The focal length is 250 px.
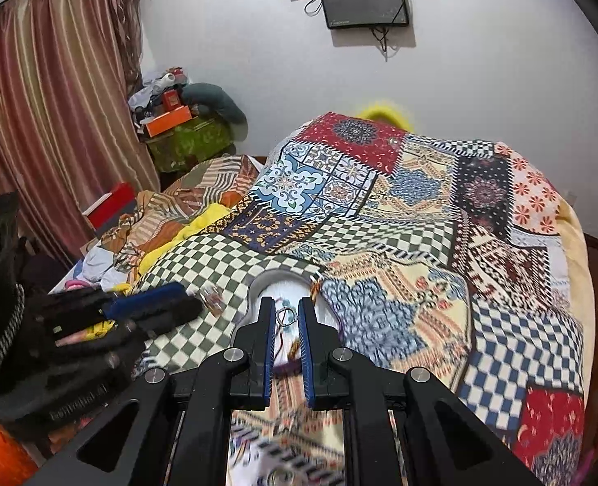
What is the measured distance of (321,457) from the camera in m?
0.127

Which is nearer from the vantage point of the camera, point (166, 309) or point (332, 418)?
point (166, 309)

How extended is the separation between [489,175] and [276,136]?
135.3 centimetres

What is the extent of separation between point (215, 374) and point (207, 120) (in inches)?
65.83

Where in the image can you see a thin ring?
[286, 316]

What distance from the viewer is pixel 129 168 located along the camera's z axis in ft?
4.719

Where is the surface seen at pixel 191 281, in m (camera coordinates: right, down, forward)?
(-0.132, 0.048, 0.289)

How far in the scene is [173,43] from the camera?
4.163 feet

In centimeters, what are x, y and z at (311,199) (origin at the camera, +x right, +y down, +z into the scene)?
(2.4, -8.1, 46.7)

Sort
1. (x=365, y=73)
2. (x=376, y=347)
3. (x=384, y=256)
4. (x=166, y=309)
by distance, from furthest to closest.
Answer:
1. (x=365, y=73)
2. (x=384, y=256)
3. (x=376, y=347)
4. (x=166, y=309)

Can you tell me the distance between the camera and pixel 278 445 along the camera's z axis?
13.7 cm

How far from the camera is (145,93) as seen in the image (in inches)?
52.52

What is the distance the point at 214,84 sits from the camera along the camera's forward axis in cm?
141.5

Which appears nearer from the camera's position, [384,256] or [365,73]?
[384,256]

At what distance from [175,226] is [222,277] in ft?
1.854

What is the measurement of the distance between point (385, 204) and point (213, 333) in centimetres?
37.0

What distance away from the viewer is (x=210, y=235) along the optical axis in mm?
353

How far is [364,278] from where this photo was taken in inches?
10.42
